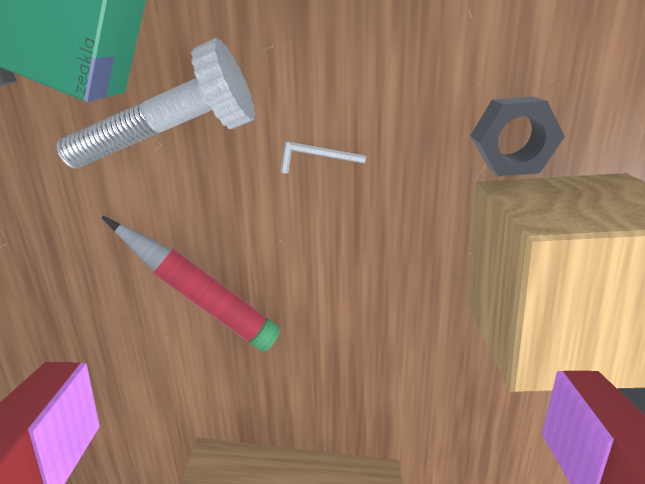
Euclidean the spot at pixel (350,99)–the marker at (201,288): 10 cm
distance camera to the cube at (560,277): 14 cm
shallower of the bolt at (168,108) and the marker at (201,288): The bolt
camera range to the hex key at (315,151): 18 cm
